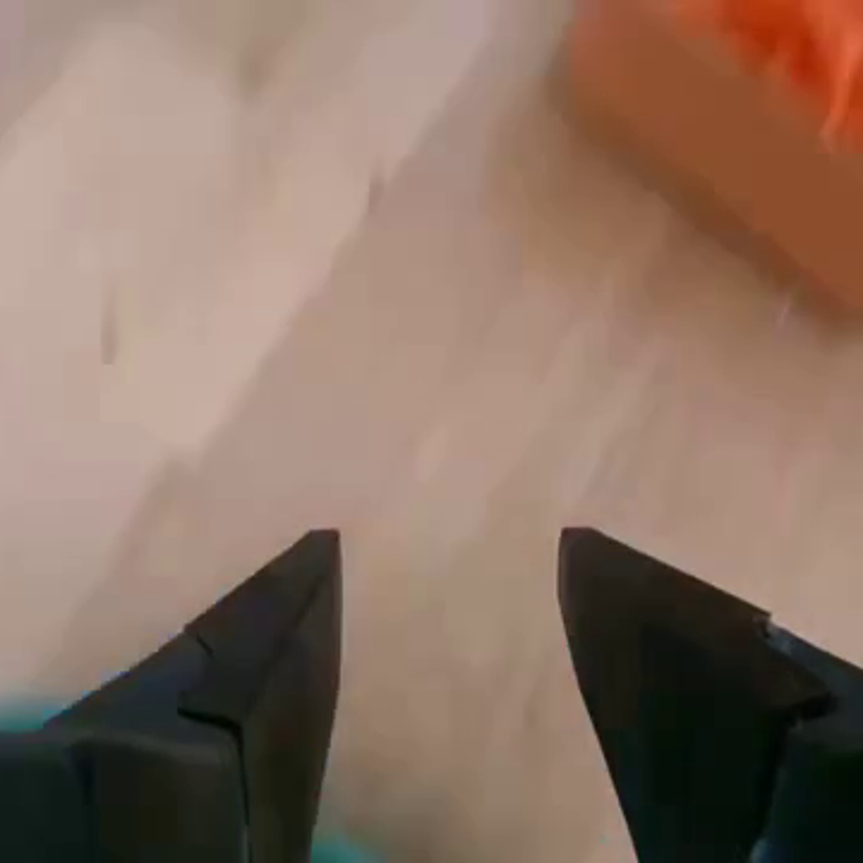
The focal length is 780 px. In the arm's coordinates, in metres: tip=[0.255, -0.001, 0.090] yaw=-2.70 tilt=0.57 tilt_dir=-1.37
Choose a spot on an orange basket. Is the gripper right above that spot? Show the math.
Orange basket: pixel (665, 82)
Where the gripper would land: (361, 584)
Error right in the picture ≈ 0.074 m
Error up in the picture ≈ 0.126 m
Picture right, in the arm's axes = (cos(yaw), sin(yaw)) = (cos(-2.70), sin(-2.70)) = (-0.904, -0.427)
Picture up, in the arm's axes = (-sin(yaw), cos(yaw)) = (0.427, -0.904)
Move = error right * picture right + error up * picture up = 0.074 * (-0.904, -0.427) + 0.126 * (0.427, -0.904) = (-0.013, -0.146) m
Target = tip + move = (0.255, -0.001) + (-0.013, -0.146) = (0.242, -0.147) m
Distance to move = sqrt((-0.013)^2 + (-0.146)^2) = 0.147 m
Lined up (within 0.02 m)? 0.147 >= 0.02, so no
